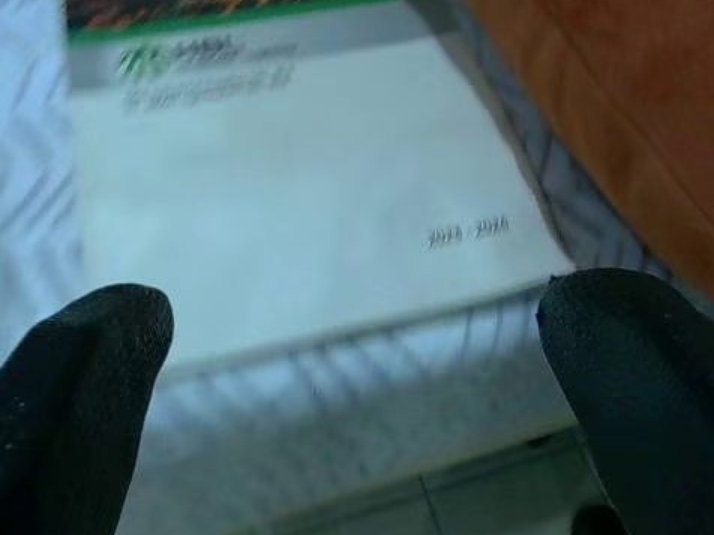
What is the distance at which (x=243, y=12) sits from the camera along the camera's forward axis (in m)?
0.274

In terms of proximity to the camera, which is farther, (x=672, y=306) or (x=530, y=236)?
(x=530, y=236)

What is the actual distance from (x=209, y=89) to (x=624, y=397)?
0.217 metres

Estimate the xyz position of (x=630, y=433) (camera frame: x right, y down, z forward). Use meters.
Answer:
(0.035, 0.021, 0.079)

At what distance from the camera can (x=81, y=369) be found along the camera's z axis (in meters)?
0.067

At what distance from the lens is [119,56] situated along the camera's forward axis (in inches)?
10.09

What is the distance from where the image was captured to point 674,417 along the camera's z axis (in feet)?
0.231

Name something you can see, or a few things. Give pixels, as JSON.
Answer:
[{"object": "booklet", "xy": [281, 164]}]

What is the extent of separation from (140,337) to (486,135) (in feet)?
0.622

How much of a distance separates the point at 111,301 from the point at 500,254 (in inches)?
6.44

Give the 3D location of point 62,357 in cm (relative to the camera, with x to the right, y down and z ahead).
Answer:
(-3.4, 1.0, 6.8)

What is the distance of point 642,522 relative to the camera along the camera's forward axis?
79mm

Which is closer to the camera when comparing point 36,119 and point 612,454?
point 612,454

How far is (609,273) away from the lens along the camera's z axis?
0.097 m

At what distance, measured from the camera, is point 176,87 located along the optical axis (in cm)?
25.0

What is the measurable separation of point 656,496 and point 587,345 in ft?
0.074

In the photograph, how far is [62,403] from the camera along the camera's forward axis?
0.063 metres
